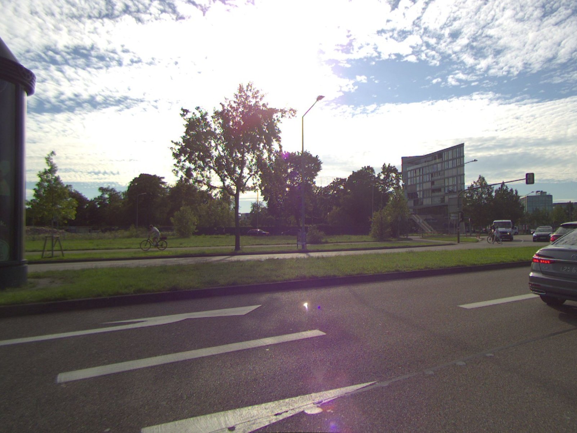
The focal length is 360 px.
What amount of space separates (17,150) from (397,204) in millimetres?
44841

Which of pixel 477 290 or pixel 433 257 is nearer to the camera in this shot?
pixel 477 290

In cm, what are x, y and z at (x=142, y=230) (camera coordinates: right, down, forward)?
(-2464, 230, 6101)

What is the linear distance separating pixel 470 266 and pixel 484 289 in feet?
12.5

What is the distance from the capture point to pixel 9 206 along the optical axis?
734 cm

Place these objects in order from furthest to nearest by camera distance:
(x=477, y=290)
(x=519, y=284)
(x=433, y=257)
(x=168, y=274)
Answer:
(x=433, y=257), (x=168, y=274), (x=477, y=290), (x=519, y=284)

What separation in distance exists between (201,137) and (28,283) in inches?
633

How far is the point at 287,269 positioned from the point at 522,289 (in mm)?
4941

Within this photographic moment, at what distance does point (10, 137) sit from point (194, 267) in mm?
4585

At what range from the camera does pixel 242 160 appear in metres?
24.3

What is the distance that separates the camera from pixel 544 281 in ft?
18.3

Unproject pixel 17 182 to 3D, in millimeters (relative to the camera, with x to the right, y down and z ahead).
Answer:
(-5496, -655, 7442)

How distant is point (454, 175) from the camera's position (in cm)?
4745

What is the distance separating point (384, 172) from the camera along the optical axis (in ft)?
256

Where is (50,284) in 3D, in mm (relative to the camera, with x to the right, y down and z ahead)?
(-4490, 1236, 6880)

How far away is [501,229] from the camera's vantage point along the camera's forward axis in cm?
3823

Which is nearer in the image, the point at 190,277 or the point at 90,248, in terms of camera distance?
the point at 190,277

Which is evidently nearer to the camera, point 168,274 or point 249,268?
point 168,274

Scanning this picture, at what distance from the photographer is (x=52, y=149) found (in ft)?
62.5

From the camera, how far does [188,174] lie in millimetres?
24303

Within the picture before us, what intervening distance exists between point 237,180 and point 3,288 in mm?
17042

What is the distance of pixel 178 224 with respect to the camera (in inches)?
2298

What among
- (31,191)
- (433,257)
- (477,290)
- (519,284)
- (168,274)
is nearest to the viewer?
(519,284)
